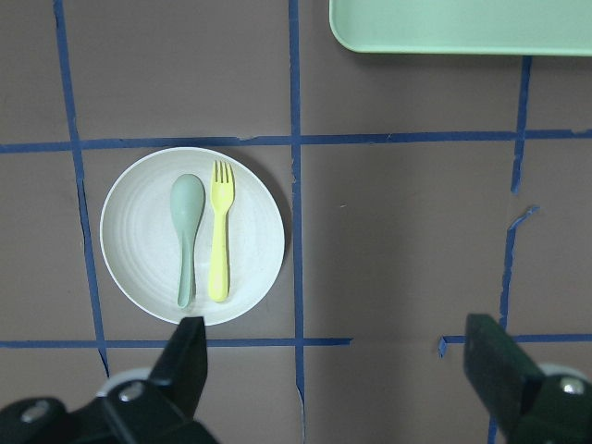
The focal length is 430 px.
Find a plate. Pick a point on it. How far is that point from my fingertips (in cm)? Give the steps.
Where the fingertips would meet: at (334, 325), depth ≈ 15.9 cm
Plate: at (141, 250), depth ≈ 49.1 cm
Forward = object depth − fingertip depth = 49.1 − 15.9 = 33.2 cm
Right of the fingertips ≈ -19.6 cm
Down from the fingertips ≈ -0.5 cm
Total distance = √(forward² + right² + down²) = √(33.2² + (-19.6)² + (-0.5)²) = 38.6 cm
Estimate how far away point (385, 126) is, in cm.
46.0
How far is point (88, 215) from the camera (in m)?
0.489
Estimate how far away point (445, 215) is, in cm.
48.0
